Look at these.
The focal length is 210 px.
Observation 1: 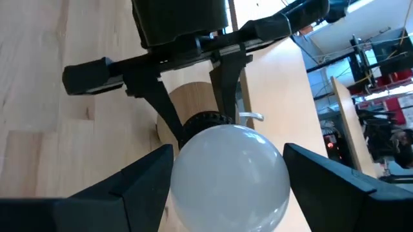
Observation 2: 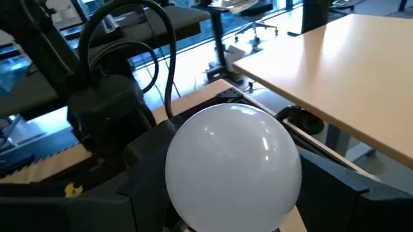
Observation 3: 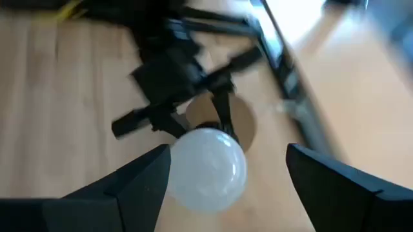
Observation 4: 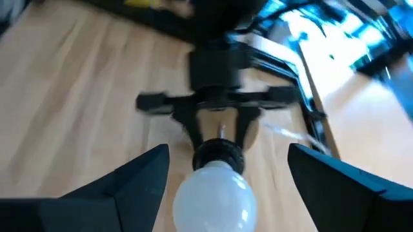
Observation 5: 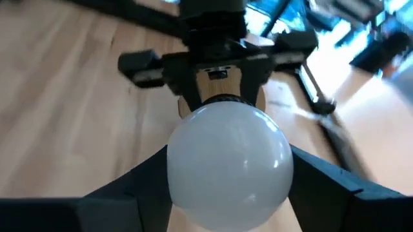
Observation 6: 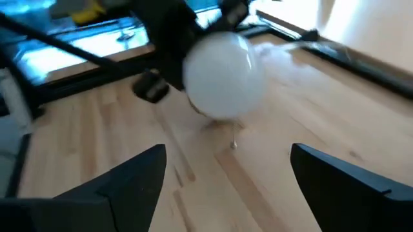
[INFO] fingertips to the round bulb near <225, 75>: Left: 0.001 m, up: 0.034 m, forward: 0.036 m.
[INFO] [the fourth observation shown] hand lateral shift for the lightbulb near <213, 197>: Left: 0.009 m.
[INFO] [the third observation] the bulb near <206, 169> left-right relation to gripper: Left.
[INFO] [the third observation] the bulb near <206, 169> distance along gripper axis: 0.035 m.
